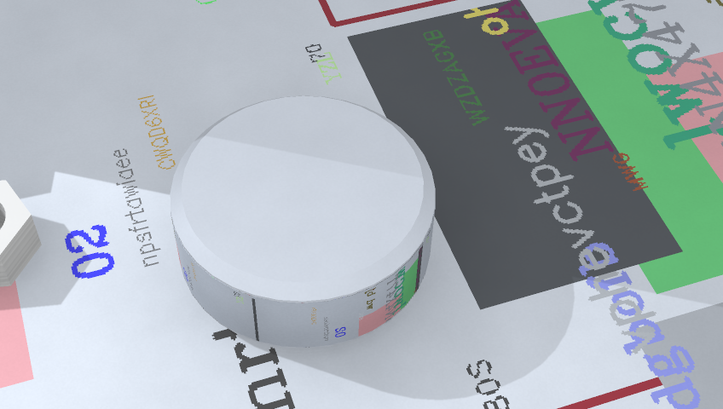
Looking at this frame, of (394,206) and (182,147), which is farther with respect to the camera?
(182,147)

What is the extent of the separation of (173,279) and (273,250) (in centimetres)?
5.2

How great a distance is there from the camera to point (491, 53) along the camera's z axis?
0.447 metres

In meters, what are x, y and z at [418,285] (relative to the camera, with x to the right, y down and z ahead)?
(0.019, 0.026, 0.367)

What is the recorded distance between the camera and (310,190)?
35.6cm

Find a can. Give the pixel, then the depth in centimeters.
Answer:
(303, 221), 34.8 centimeters

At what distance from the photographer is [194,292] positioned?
0.362 m

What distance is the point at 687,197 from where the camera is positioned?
0.402m

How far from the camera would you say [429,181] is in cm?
36.1

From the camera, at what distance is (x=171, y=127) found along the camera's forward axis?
0.419 m

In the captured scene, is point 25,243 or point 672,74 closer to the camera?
point 25,243

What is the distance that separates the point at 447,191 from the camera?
402 millimetres

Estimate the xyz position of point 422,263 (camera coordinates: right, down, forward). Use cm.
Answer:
(2.0, 1.9, 36.1)

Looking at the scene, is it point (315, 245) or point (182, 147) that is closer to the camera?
point (315, 245)

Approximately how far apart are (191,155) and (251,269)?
50 mm

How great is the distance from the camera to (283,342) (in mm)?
353

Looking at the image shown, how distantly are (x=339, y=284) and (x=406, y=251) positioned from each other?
0.024 m
